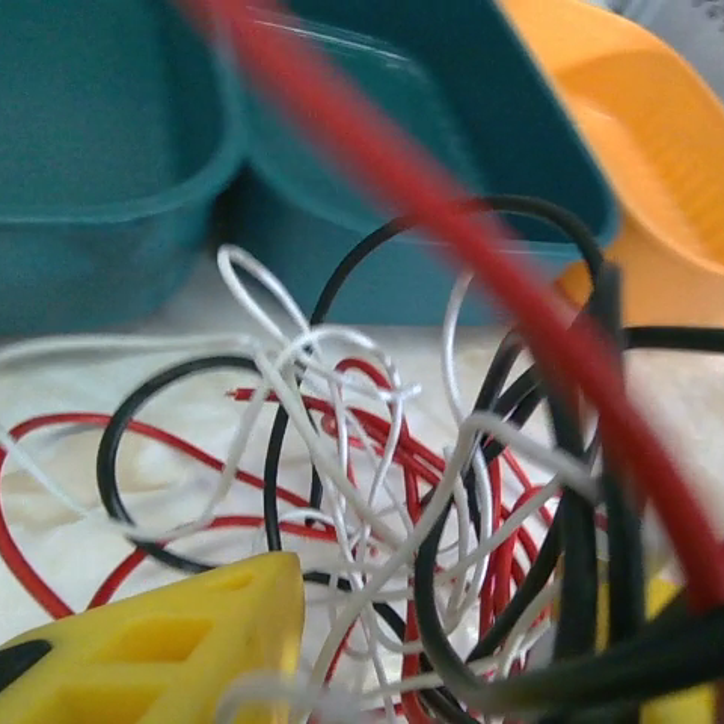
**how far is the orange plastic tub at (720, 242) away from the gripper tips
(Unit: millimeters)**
360 millimeters.

